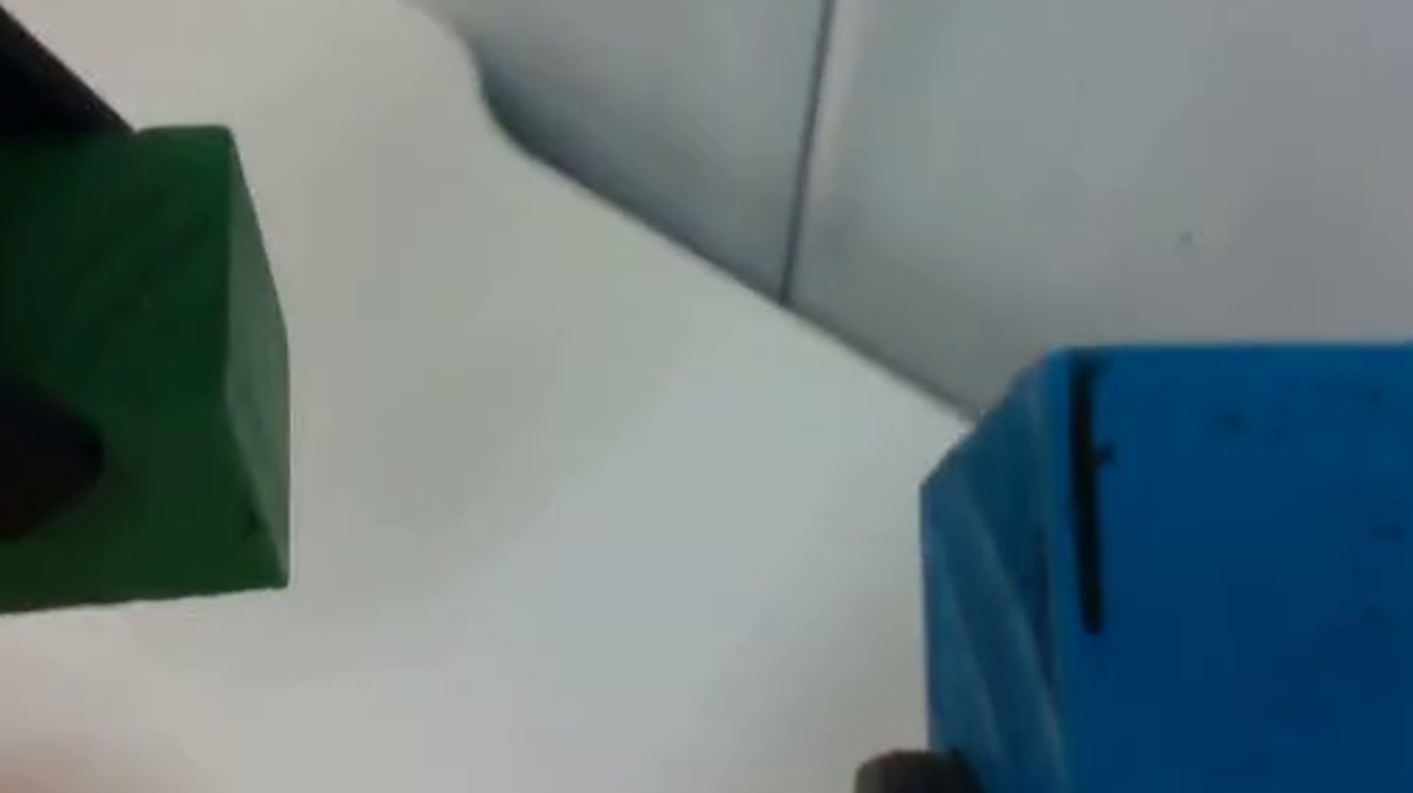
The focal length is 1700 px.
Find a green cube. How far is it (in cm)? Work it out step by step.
Position in the image: (90, 266)
Edge pixels: (53, 142), (96, 601)
Size in the image = √((96 - 53)² + (601 - 142)²) = 461 px
Real size ≈ 6.5 cm
Distance = focal length × real size / size in the image = 1700 × 6.5 / 461 = 24.0 cm
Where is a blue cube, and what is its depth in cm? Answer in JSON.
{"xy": [1258, 590], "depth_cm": 8.6}
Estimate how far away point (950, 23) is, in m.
0.42
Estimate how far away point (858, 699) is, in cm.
44.3
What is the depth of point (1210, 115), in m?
0.39
